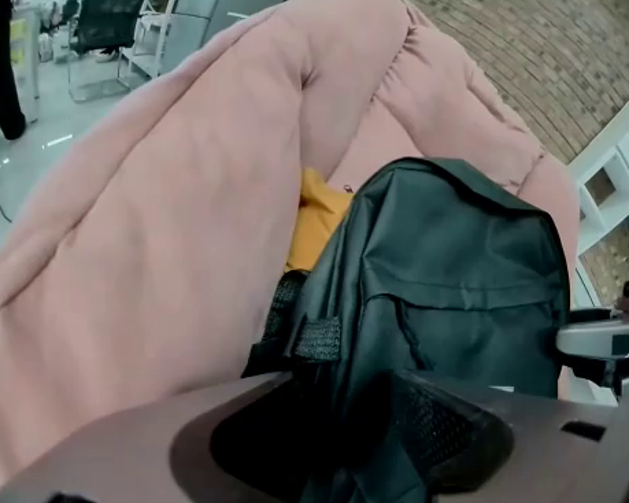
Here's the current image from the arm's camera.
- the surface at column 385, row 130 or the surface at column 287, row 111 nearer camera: the surface at column 287, row 111
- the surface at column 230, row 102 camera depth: 128 millimetres
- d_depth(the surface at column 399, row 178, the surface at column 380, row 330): 36 millimetres
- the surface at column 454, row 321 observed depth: 140 millimetres
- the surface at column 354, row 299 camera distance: 126 millimetres
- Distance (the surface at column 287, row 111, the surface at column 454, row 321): 228 millimetres
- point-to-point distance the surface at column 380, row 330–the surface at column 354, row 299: 26 millimetres
